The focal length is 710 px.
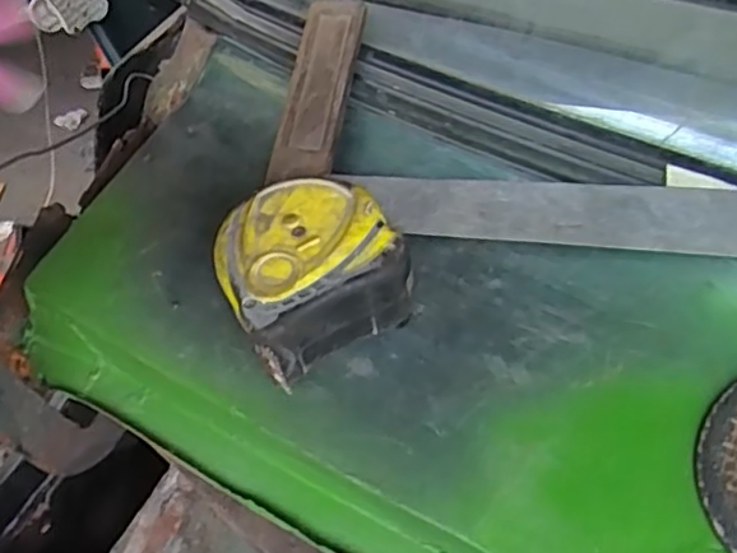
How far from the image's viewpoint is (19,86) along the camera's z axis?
127.6cm

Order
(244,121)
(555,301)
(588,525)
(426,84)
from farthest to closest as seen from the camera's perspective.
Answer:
(244,121)
(426,84)
(555,301)
(588,525)

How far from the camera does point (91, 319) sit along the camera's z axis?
0.956 ft

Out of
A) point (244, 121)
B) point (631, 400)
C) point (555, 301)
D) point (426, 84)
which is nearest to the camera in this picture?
point (631, 400)

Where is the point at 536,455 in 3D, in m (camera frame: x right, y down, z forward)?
(0.056, 0.060, 0.237)

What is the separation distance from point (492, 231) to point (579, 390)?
0.228ft

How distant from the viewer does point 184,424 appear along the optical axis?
29.1 cm

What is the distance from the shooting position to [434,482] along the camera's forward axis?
0.23 m

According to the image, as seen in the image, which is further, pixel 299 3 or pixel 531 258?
pixel 299 3

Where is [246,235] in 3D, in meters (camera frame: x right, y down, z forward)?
(-0.044, -0.015, 0.257)

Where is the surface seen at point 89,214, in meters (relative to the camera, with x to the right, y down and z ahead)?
(-0.129, -0.029, 0.329)

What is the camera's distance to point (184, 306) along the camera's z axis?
288 millimetres

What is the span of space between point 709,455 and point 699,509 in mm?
17

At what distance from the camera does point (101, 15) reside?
4.428ft

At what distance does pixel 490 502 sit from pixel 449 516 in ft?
0.05

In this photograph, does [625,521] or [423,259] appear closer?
[625,521]

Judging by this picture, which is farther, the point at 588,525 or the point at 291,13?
the point at 291,13

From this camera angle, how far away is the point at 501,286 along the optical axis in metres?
0.28

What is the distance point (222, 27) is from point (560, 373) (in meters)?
0.26

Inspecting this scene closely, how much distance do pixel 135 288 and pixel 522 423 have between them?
0.17 m

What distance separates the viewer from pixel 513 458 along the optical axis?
0.777ft

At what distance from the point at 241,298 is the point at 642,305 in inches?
5.75

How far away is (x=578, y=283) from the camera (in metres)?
0.27
